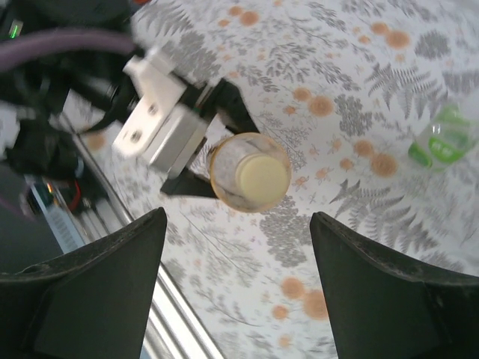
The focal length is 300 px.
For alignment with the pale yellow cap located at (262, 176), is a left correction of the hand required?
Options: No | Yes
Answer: No
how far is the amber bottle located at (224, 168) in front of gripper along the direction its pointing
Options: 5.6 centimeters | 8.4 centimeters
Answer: 5.6 centimeters
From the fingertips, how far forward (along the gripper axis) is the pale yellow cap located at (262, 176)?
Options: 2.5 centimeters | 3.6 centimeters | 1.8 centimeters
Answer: 3.6 centimeters
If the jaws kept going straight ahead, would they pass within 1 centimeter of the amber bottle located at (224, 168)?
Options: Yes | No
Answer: No
